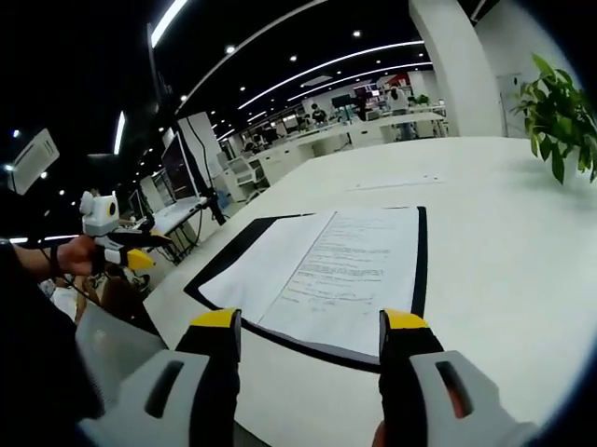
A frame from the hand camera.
- is the spot at pixel (336, 179) behind the spot at pixel (252, 193) depth-wise
True or false?
- false
- Which sits further from the lens, the spot at pixel (330, 149) or the spot at pixel (462, 191)?
- the spot at pixel (330, 149)
- the depth at the spot at pixel (403, 106)? Write numbers in words.
- one hundred thirty-one inches
